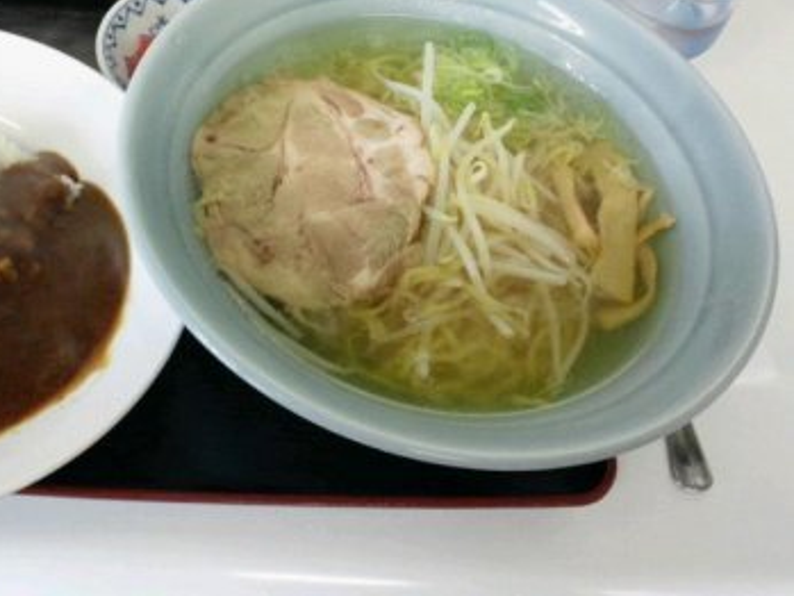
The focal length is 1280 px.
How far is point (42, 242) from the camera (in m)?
0.52
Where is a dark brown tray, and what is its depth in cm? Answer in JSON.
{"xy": [194, 387], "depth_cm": 49.5}
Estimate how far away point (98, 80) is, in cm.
57.1
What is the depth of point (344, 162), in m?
0.51
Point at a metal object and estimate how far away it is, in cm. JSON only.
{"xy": [688, 460], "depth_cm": 48.4}
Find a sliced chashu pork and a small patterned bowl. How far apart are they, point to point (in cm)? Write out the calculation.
Sliced chashu pork: at (310, 189), depth ~ 50.5 cm
Small patterned bowl: at (139, 26), depth ~ 60.0 cm
Difference across the image ~ 11.1 cm
Depth difference = 60.0 - 50.5 = 9.5 cm
Distance = sqrt(difference across the image**2 + depth difference**2) = sqrt(11.1**2 + 9.5**2) = 14.6 cm
